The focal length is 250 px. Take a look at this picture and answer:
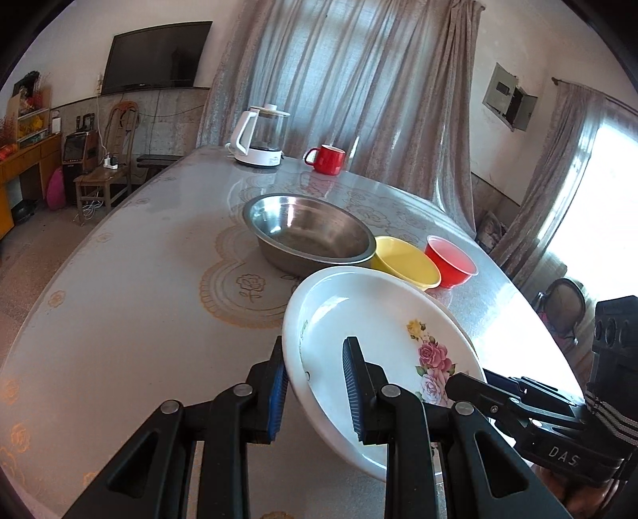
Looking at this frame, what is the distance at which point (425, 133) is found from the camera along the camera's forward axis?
1.517m

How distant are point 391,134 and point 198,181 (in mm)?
1656

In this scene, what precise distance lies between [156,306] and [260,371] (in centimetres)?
17.4

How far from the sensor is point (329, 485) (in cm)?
12.8

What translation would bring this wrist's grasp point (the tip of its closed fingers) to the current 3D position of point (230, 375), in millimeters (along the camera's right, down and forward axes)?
(-69, 43, 48)

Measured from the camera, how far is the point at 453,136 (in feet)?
4.985

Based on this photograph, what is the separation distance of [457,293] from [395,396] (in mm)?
400

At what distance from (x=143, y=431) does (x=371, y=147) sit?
2.048 m

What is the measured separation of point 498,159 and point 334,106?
75.06 inches

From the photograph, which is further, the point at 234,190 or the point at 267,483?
the point at 234,190

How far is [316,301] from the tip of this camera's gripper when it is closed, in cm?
2.8

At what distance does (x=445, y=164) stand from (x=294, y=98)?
4.209 ft

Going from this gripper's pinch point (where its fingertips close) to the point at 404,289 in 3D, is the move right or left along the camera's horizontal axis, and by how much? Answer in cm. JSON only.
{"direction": "right", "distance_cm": 6.8}

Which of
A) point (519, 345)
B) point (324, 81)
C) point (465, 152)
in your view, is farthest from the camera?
point (465, 152)

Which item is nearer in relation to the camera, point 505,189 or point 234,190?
point 234,190

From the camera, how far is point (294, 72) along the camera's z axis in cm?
129.3

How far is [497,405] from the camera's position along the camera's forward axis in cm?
9.8

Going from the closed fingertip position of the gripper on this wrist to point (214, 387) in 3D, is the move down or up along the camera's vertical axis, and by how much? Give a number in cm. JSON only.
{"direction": "down", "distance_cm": 4.9}

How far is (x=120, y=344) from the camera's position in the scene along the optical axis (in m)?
0.156

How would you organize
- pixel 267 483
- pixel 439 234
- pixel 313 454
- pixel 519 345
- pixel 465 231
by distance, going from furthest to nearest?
pixel 465 231
pixel 439 234
pixel 519 345
pixel 313 454
pixel 267 483

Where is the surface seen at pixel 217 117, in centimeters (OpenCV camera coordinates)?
(-74.5, -120.9, 143.3)

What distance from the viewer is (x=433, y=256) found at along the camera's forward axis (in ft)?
1.236

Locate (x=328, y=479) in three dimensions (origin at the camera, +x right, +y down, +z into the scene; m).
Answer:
(0.008, 0.144, 0.132)

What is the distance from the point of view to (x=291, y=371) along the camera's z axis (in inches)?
3.77

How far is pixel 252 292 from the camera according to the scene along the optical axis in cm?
25.7

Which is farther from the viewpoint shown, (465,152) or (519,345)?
(465,152)

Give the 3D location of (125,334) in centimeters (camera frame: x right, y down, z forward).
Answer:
(-17.2, 5.0, 16.5)
